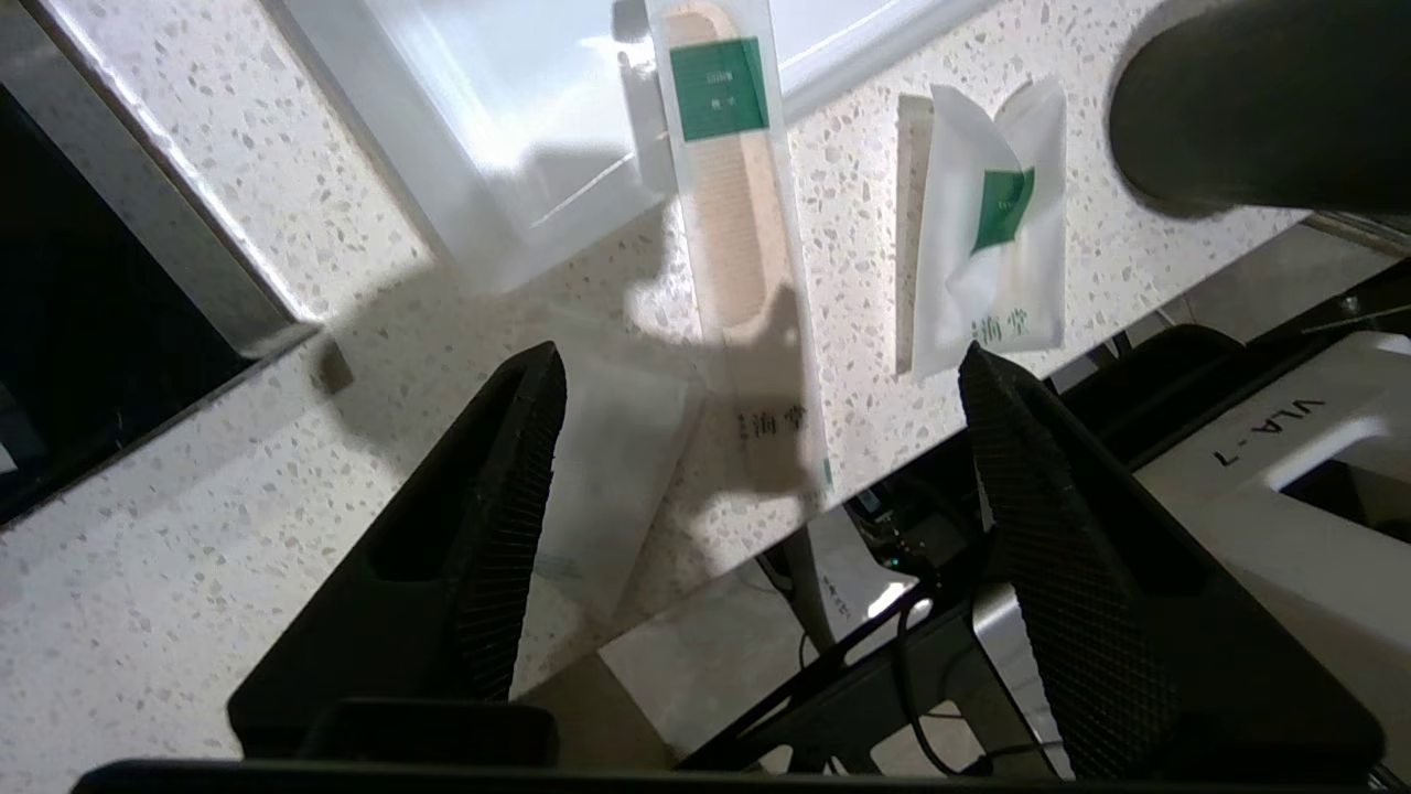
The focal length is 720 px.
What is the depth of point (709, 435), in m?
0.258
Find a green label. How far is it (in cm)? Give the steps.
Position in the image: (718, 70)
Edges: (677, 95), (763, 81)
Apparent size = √((763 - 677)² + (95 - 81)²) = 87 px
Real size ≈ 2.8 cm
Depth = focal length × real size / apparent size = 720 × 2.8 / 87 = 23.2 cm
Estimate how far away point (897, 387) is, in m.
0.267
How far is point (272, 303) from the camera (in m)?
0.221
